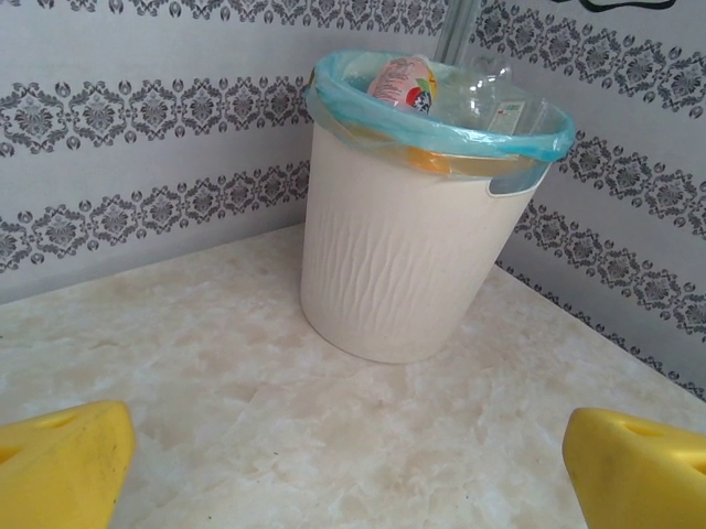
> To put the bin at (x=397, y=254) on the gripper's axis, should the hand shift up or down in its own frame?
Down
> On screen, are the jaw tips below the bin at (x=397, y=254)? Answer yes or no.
Yes
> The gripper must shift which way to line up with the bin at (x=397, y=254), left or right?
Right
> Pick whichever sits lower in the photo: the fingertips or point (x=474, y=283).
The fingertips
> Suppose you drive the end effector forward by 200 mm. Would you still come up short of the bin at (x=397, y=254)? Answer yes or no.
Yes
